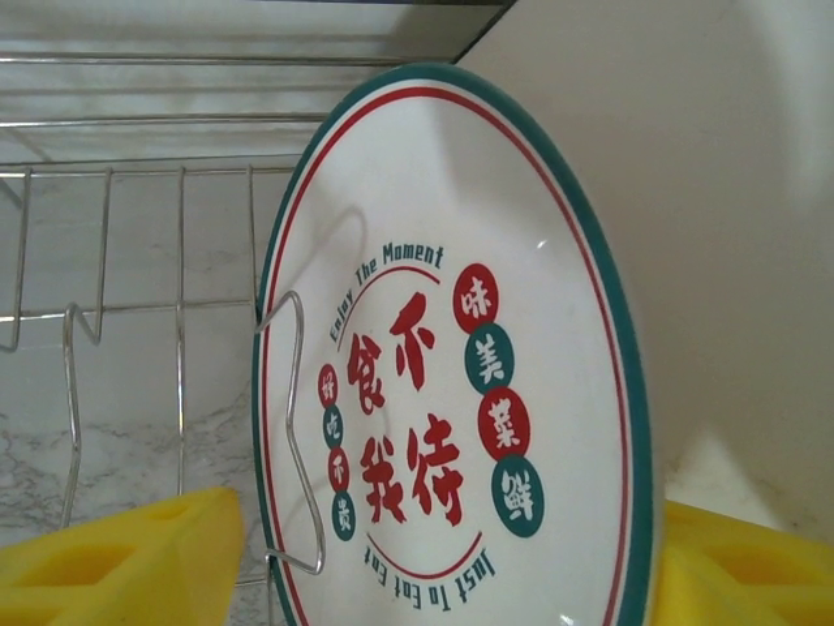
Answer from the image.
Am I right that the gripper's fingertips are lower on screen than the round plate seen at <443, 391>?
yes
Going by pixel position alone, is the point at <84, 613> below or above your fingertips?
below
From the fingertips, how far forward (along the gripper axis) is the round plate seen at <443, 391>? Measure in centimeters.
4.5
